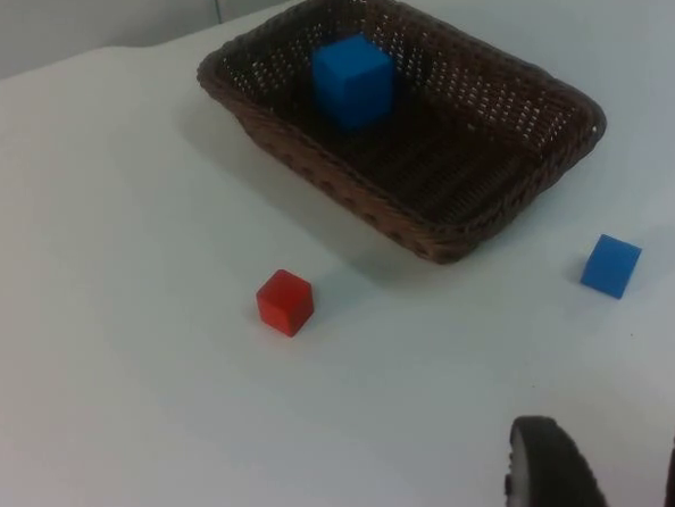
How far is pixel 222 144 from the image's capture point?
61.8 centimetres

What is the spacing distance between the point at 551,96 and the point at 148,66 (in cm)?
39.0

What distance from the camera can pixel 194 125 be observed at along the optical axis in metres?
0.637

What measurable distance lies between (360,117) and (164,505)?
13.58 inches

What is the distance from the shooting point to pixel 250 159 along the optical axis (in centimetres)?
60.4

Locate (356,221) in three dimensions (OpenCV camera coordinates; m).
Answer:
(0.015, -0.026, 0.552)

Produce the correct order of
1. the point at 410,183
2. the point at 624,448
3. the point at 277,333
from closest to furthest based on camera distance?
the point at 624,448 → the point at 277,333 → the point at 410,183

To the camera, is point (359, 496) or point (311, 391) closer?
point (359, 496)

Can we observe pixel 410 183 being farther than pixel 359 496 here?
Yes

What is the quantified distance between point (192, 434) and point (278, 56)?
34.7 cm

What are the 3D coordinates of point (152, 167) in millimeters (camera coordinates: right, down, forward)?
(-157, -73, 599)

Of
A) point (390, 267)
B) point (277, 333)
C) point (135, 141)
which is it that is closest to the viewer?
point (277, 333)

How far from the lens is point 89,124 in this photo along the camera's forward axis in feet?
2.098

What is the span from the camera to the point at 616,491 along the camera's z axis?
136 millimetres

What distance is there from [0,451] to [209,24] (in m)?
0.510

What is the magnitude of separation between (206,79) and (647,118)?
38.8 cm

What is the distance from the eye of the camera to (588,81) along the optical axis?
0.672m

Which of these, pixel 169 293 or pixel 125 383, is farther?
pixel 169 293

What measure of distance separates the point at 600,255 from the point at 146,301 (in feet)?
1.059

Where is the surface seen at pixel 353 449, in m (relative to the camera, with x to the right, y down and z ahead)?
(0.010, 0.119, 0.422)

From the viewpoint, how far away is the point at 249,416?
1.437ft

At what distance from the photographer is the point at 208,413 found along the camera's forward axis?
0.440 metres

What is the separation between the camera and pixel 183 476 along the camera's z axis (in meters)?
0.412
